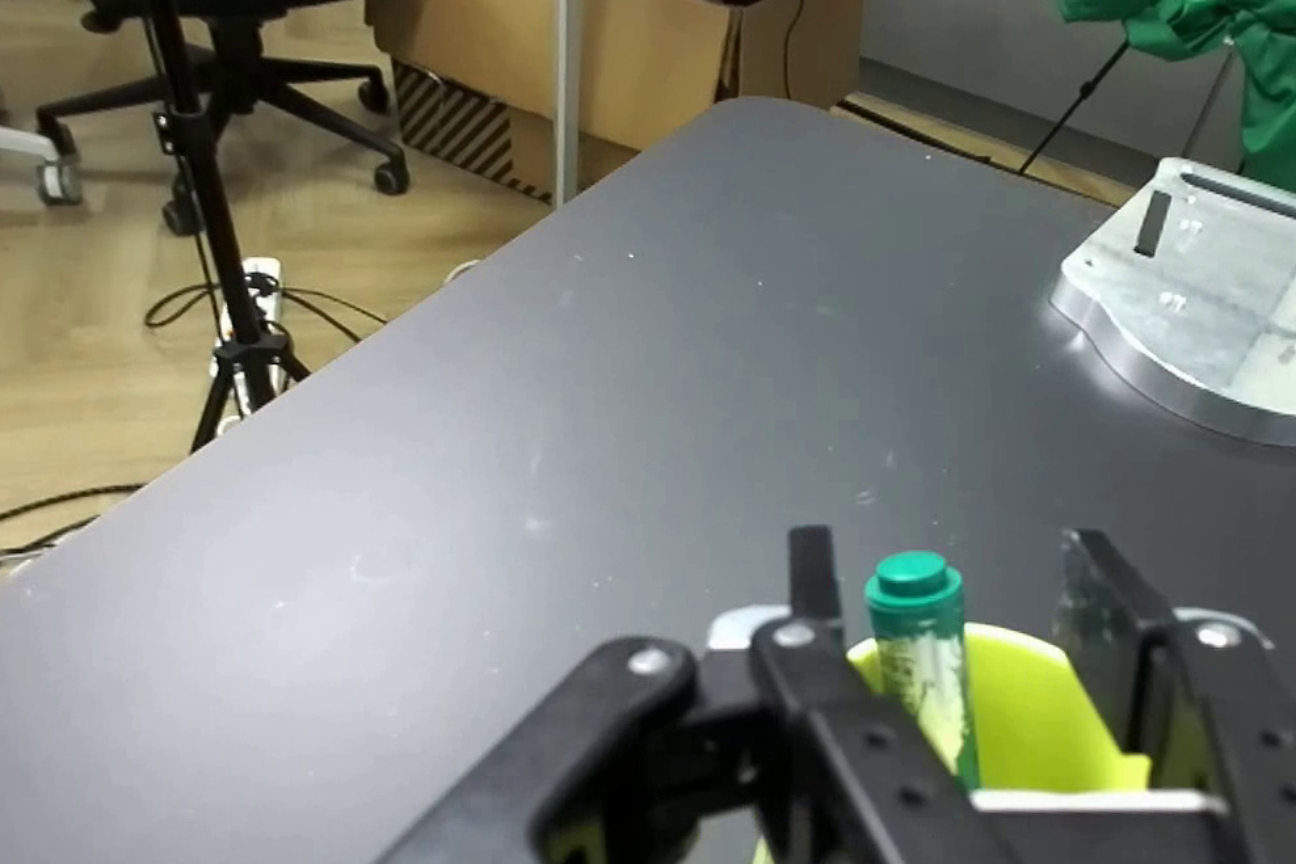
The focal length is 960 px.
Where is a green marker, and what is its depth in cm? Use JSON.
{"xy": [924, 644], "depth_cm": 16.4}
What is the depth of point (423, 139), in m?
1.75
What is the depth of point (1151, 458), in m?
0.44
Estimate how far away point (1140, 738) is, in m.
0.14
